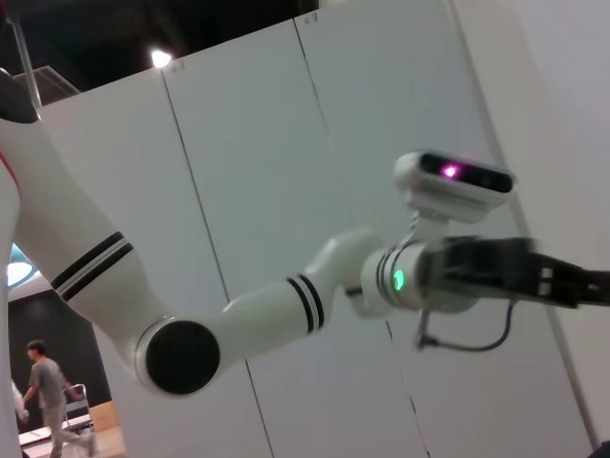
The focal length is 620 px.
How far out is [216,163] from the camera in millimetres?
1718

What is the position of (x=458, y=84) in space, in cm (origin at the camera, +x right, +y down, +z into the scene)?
(40.3, -37.9, 163.3)

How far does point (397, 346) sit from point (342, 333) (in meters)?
0.148

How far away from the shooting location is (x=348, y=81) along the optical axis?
166.8 cm

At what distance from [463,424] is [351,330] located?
370 millimetres

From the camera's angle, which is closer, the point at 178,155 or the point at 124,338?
the point at 124,338

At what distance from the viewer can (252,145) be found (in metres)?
1.702

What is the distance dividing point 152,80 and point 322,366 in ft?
3.007

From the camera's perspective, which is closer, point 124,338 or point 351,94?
point 124,338

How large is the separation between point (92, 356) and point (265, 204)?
4846mm

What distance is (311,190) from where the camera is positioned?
1677 millimetres

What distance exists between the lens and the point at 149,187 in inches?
69.12

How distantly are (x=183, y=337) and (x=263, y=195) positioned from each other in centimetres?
117.2

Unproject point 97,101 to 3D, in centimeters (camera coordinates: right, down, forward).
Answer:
(-58.5, -36.0, 177.8)

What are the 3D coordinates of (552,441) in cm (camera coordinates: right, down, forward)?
(62.7, 53.6, 158.2)

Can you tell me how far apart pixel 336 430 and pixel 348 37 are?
3.421 ft

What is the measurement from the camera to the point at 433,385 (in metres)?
1.617

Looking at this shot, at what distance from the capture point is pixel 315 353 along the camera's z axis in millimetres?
1653

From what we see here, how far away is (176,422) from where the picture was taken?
5.523ft

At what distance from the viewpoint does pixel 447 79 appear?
5.370ft
